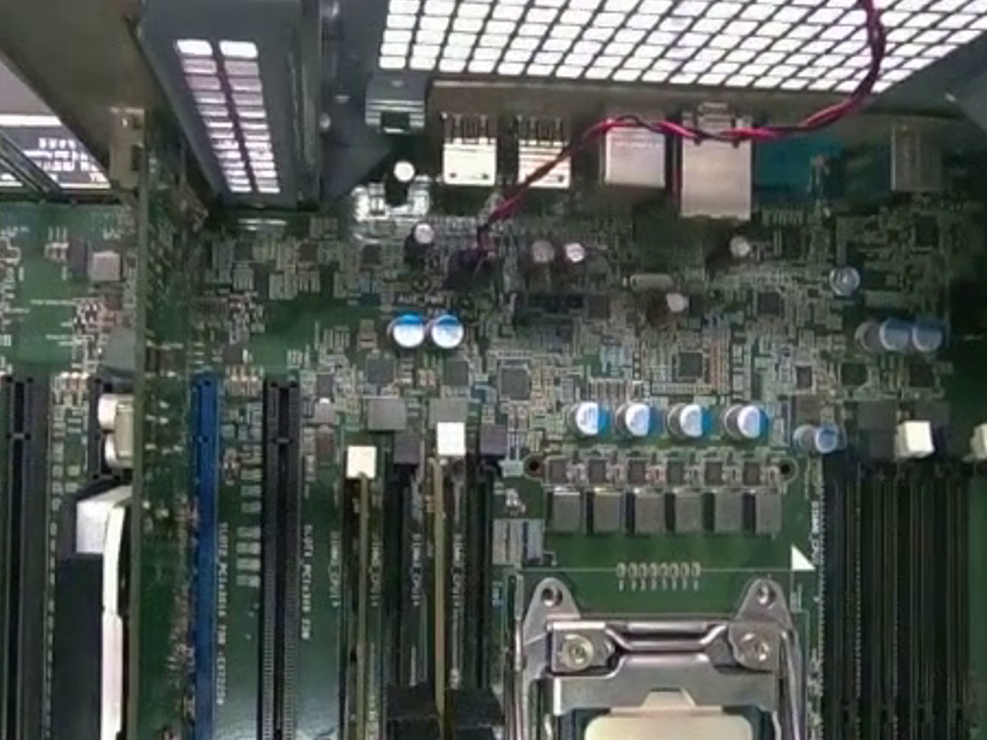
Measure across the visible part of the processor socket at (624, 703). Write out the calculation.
Real size ≈ 7.4 cm
Edges: (513, 702), (804, 705)
Size in pixels = √((804 − 513)² + (705 − 702)²) = 291 px
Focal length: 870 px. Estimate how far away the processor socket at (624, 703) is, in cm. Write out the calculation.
Depth = focal length × real size ÷ size in pixels = 870 × 7.4 ÷ 291 = 22.1 cm
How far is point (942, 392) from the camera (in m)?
0.227
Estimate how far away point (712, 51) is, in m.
0.169
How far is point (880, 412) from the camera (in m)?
0.215
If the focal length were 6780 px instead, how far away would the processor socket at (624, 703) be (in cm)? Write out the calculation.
Depth = focal length × real size ÷ size in pixels = 6780 × 7.4 ÷ 291 = 172.4 cm
